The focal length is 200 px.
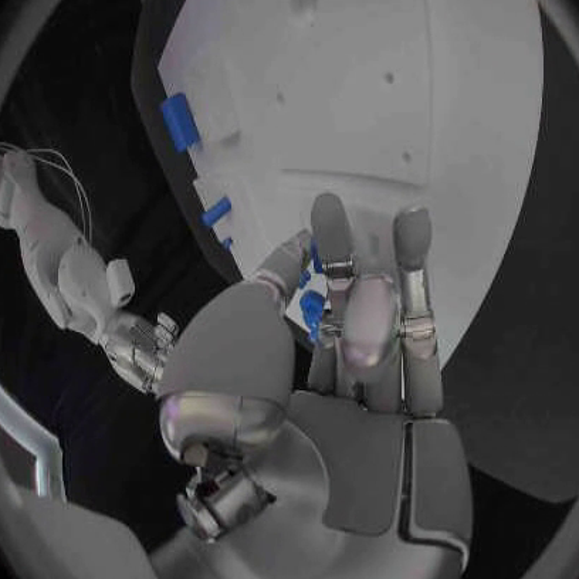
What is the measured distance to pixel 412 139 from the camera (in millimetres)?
62

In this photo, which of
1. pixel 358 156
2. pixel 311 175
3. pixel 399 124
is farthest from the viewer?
pixel 311 175

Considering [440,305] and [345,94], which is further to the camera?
[440,305]

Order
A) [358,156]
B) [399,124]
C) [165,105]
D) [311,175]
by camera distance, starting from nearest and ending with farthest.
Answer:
[399,124] → [358,156] → [311,175] → [165,105]

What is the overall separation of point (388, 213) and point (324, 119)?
5.4 centimetres

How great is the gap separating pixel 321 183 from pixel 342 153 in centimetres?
2.7

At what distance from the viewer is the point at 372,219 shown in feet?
0.34

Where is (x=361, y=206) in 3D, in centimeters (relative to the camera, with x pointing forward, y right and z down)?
(10.5, 4.2, -4.0)

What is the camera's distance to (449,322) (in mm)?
103

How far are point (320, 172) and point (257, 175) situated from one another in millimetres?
69

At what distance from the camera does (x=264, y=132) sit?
121mm

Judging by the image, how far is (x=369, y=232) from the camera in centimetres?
11.1

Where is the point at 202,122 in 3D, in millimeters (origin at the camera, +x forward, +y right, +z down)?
(169, -97, -143)

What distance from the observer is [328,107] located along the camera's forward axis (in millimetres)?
79

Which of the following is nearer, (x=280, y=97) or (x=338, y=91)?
(x=338, y=91)

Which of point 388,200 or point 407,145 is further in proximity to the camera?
point 388,200

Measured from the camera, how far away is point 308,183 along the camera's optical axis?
124mm

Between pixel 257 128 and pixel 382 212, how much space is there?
10.1cm

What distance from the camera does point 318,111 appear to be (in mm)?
84

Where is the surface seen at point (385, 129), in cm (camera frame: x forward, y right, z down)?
(6.8, 4.2, -5.7)

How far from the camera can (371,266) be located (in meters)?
0.13

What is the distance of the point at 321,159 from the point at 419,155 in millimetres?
56

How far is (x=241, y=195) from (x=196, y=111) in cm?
9.6
